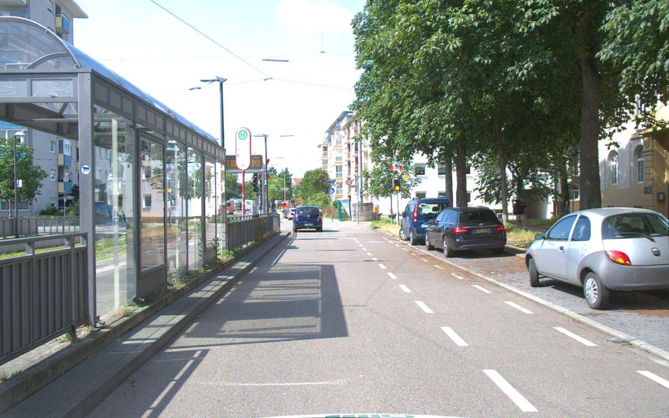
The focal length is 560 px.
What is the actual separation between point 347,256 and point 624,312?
10.4m

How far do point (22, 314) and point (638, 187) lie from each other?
3798 cm

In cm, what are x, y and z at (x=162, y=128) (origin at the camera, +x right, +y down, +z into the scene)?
(-263, -109, 831)

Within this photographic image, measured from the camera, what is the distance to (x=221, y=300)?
30.3 ft

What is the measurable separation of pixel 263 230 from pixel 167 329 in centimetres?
1561

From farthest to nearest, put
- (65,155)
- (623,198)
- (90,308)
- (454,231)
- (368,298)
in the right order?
(65,155), (623,198), (454,231), (368,298), (90,308)

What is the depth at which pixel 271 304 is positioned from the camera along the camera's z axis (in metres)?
8.82

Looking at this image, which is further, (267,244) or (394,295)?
(267,244)

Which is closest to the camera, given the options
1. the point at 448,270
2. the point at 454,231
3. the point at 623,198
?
the point at 448,270

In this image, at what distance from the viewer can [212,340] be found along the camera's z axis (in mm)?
6512

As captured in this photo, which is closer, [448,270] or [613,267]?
[613,267]

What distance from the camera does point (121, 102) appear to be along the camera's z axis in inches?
259

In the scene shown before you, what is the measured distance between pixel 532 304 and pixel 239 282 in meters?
5.63

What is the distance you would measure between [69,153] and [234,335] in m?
60.2

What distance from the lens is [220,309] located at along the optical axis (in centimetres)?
841

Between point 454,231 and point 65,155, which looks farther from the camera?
point 65,155

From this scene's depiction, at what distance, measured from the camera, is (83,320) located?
549cm

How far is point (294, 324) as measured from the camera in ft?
24.3

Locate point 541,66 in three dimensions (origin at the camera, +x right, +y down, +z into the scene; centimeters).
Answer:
(440, -290, 1230)

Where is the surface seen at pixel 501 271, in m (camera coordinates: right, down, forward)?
(3.81, 1.47, 13.27)

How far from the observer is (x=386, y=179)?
132 ft

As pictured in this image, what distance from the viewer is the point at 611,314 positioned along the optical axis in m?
7.91

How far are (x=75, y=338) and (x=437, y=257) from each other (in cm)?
1371
